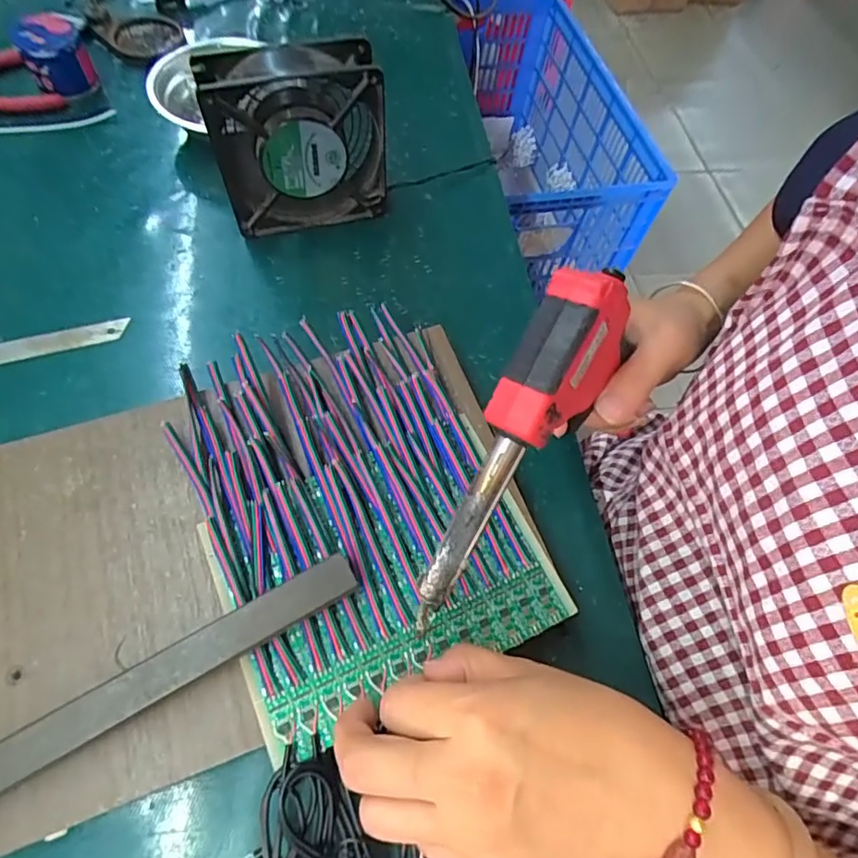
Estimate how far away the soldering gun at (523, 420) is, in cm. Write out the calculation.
Edge pixels: (606, 269), (423, 632)
True size ~ 19.9 cm
Size in the image = sqrt((606 - 423)**2 + (632 - 269)**2) = 407 px
Focal length ~ 540 px
Distance = focal length * true size / size in the image = 540 * 19.9 / 407 = 26.4 cm
